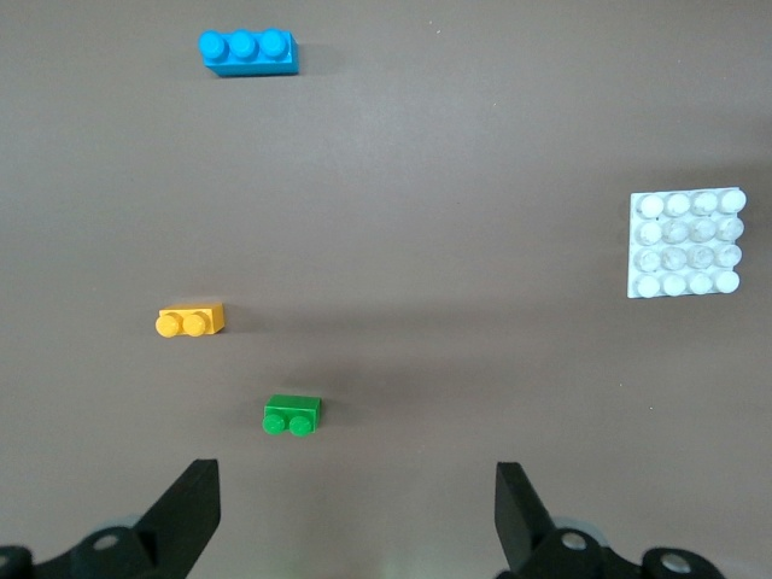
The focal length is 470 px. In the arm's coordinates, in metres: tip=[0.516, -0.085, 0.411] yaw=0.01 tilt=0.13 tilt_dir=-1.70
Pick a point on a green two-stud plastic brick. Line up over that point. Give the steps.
Green two-stud plastic brick: at (287, 413)
Going straight down, the gripper lands at: (387, 271)
Offset right in the image ≈ -0.123 m
Offset up in the image ≈ -0.165 m
Image right, in the arm's axes = (cos(yaw), sin(yaw)) = (cos(0.01), sin(0.01)) = (1.000, 0.010)
Image up, in the arm's axes = (-sin(yaw), cos(yaw)) = (-0.010, 1.000)
Move = offset right × image right + offset up × image up = -0.123 × (1.000, 0.010) + (-0.165) × (-0.010, 1.000) = (-0.121, -0.166) m
Goal = tip + move = (0.516, -0.085) + (-0.121, -0.166) = (0.395, -0.251) m
Distance to move = √((-0.121)² + (-0.166)²) = 0.205 m
Lined up before moving (within 0.02 m)? 0.205 ≥ 0.02, so no
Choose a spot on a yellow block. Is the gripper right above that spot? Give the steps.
Yellow block: at (194, 320)
Going straight down, the gripper lands at: (387, 271)
Offset right in the image ≈ -0.220 m
Offset up in the image ≈ -0.045 m
Image right, in the arm's axes = (cos(yaw), sin(yaw)) = (cos(0.01), sin(0.01)) = (1.000, 0.010)
Image up, in the arm's axes = (-sin(yaw), cos(yaw)) = (-0.010, 1.000)
Move = offset right × image right + offset up × image up = -0.220 × (1.000, 0.010) + (-0.045) × (-0.010, 1.000) = (-0.220, -0.047) m
Goal = tip + move = (0.516, -0.085) + (-0.220, -0.047) = (0.296, -0.132) m
Distance to move = √((-0.220)² + (-0.047)²) = 0.225 m
Lined up (within 0.02 m)? 0.225 ≥ 0.02, so no
